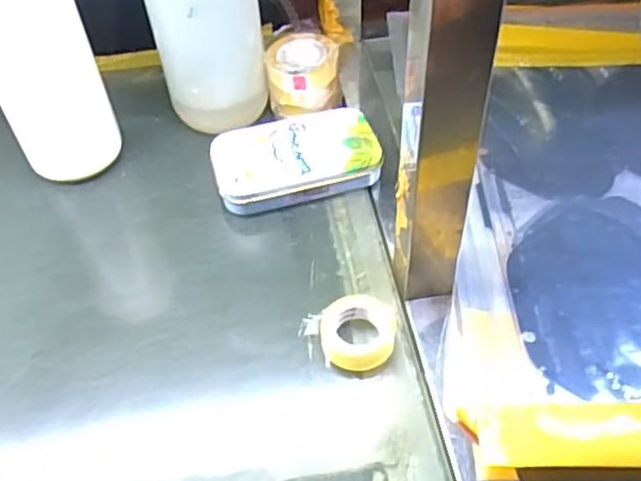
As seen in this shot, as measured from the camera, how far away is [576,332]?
35.7 centimetres

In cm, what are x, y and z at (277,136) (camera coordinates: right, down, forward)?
(-2.9, -7.0, 44.5)

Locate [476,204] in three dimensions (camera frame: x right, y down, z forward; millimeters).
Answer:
(101, -23, 425)

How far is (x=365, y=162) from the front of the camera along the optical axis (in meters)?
0.430

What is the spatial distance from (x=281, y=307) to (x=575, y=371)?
0.536 feet

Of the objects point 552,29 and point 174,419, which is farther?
point 552,29

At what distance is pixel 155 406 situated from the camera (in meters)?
0.351

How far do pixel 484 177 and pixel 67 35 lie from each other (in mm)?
281

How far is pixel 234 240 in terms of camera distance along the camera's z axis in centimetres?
41.8

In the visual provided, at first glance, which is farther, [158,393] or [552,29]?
[552,29]

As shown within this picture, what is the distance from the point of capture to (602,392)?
33.5cm

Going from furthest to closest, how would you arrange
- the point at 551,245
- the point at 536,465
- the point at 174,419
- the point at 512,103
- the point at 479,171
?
the point at 512,103
the point at 479,171
the point at 551,245
the point at 174,419
the point at 536,465

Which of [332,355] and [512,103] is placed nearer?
[332,355]

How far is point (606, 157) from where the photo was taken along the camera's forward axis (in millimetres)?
449

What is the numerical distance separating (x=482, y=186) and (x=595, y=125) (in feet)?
0.360

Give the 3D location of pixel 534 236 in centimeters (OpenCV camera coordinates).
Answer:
(13.2, -0.2, 40.5)

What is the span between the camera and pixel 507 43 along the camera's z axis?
1.743 ft

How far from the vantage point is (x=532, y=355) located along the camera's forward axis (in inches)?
13.74

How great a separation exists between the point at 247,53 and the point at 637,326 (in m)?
0.292

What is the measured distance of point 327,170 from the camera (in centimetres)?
42.7

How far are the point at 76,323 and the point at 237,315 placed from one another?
0.303 feet

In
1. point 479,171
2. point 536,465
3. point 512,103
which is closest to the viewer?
point 536,465

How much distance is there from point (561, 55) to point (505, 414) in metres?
0.324
